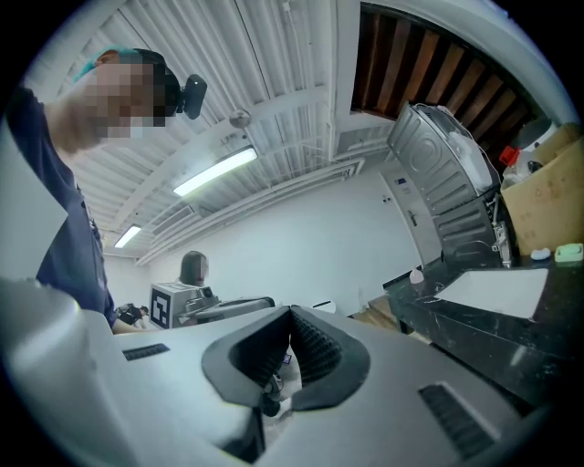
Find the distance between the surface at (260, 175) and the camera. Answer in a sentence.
The distance from the camera to the surface at (260, 175) is 2249 millimetres.
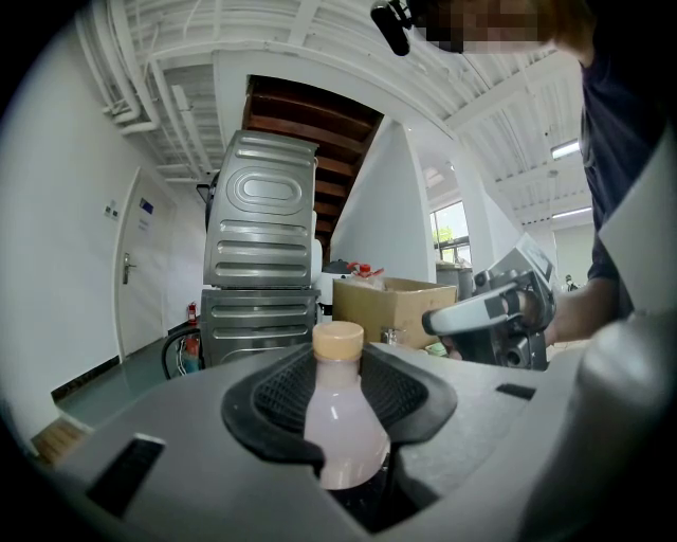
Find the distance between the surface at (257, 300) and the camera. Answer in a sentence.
The distance from the camera to the surface at (257, 300) is 628 millimetres.
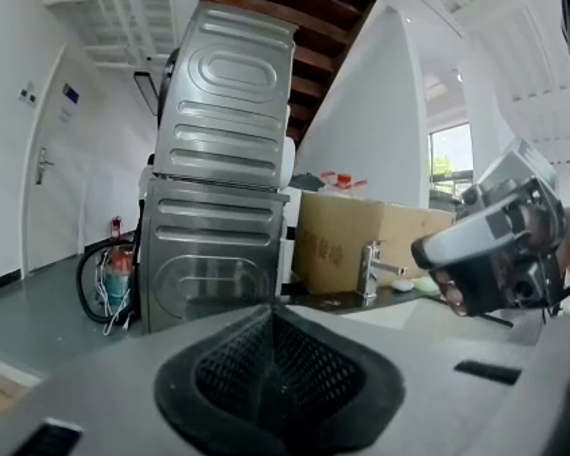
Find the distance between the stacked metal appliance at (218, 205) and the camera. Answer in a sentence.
The distance from the camera to the stacked metal appliance at (218, 205) is 691 millimetres.
